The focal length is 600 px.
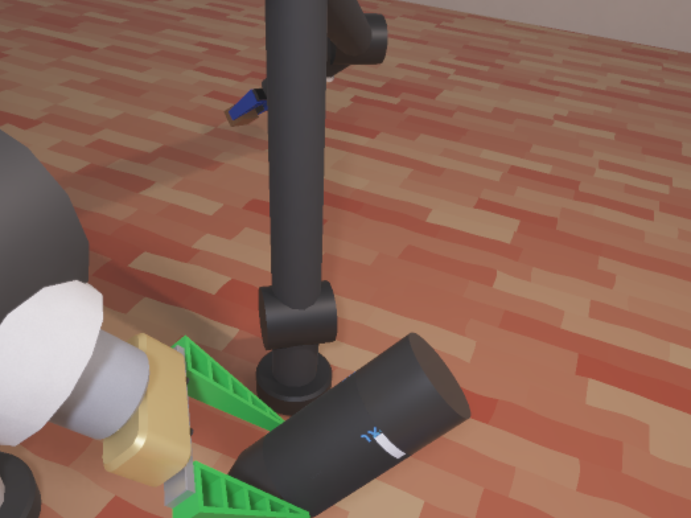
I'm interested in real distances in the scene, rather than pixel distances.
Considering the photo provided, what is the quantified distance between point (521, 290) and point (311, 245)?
1.640 feet

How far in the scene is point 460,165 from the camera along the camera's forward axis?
1.387 m

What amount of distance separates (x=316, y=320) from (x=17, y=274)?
18.94 inches

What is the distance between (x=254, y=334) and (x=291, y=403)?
165 millimetres

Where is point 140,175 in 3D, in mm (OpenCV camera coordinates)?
(-423, -172, 1237)

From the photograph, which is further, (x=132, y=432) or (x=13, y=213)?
(x=132, y=432)

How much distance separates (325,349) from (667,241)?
755 millimetres

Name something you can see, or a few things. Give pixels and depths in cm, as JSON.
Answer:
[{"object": "bottle", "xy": [337, 444], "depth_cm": 34.0}]

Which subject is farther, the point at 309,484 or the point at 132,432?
the point at 309,484

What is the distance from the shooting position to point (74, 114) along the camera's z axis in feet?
4.756

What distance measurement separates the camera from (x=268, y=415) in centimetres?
38.8

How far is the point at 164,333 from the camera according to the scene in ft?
2.844

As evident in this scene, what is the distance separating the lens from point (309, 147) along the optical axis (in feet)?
1.988

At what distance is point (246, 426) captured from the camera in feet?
2.445

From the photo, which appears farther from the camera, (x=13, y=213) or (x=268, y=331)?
(x=268, y=331)

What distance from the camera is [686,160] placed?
1509 millimetres

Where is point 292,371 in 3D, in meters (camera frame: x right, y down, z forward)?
(-0.066, 0.141, 0.743)

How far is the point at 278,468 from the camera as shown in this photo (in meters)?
0.353
